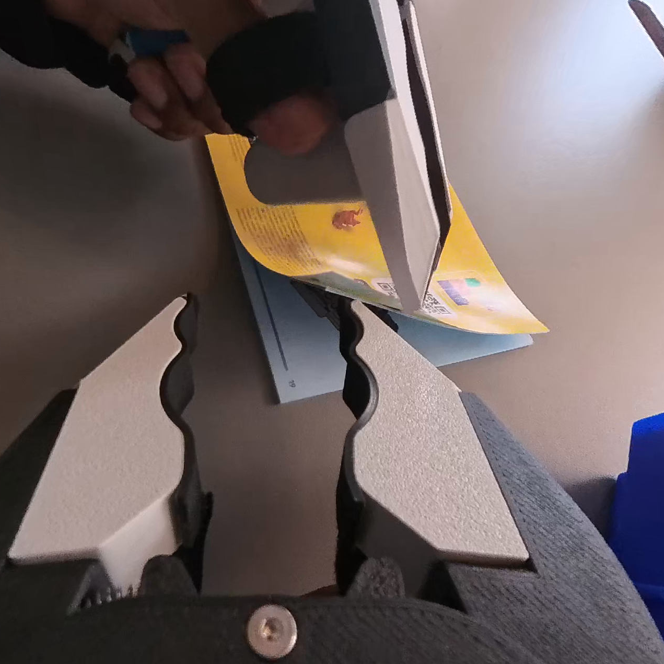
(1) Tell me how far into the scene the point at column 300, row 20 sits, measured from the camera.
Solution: 0.116m.
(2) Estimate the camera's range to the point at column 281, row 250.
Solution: The depth is 0.193m.
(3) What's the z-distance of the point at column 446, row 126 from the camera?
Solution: The camera is 0.270m from the point at column 446, row 126.
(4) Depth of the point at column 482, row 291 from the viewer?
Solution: 0.220m, roughly.
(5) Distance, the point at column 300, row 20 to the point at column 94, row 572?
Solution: Looks like 0.136m.
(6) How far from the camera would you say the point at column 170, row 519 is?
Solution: Somewhere near 0.066m.
